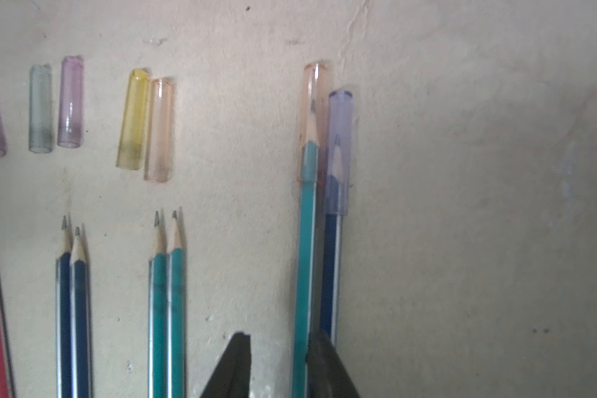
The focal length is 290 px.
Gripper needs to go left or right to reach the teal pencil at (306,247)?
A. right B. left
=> A
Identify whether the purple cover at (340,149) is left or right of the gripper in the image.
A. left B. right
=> B
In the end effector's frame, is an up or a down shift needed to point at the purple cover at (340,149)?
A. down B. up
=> B
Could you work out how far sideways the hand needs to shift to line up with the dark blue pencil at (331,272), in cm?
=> right: 2.0 centimetres
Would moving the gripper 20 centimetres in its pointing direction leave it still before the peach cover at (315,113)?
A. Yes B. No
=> B
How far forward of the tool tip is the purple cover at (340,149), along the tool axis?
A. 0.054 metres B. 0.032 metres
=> A
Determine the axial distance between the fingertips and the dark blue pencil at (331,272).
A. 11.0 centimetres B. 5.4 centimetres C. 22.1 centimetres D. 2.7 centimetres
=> D
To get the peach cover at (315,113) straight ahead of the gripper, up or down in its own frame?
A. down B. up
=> B
